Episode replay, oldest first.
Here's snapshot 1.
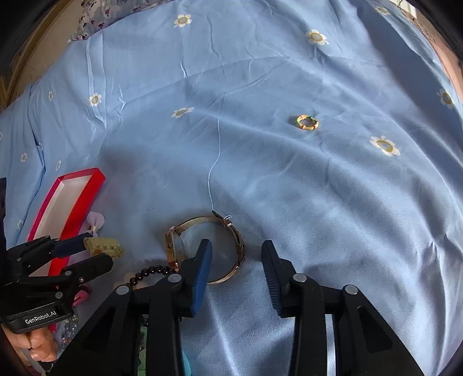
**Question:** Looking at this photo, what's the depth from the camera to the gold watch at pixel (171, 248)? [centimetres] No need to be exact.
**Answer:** 13 cm

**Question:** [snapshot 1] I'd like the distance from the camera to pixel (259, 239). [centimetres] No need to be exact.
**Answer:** 13 cm

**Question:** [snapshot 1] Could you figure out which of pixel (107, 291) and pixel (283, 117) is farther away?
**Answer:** pixel (283, 117)

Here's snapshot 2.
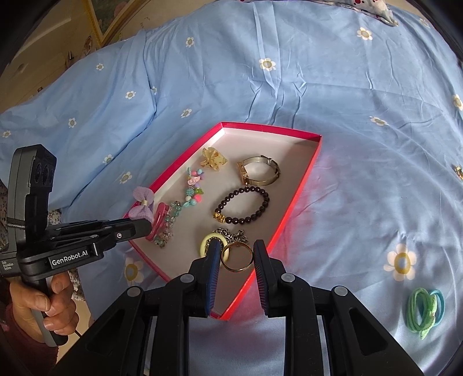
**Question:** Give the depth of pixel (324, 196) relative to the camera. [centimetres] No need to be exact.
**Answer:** 21 cm

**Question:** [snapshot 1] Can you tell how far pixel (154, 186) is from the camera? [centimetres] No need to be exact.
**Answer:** 20 cm

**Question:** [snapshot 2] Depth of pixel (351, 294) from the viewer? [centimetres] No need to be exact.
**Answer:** 6 cm

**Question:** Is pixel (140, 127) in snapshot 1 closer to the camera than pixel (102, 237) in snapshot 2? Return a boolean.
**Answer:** false

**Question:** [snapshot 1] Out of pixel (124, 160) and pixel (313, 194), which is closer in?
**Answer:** pixel (313, 194)

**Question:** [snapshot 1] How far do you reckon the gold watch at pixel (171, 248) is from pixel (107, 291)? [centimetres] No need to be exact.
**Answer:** 10 cm

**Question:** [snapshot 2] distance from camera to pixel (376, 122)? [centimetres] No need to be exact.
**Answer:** 26 cm

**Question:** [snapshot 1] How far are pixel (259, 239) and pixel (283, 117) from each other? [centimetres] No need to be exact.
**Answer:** 18 cm

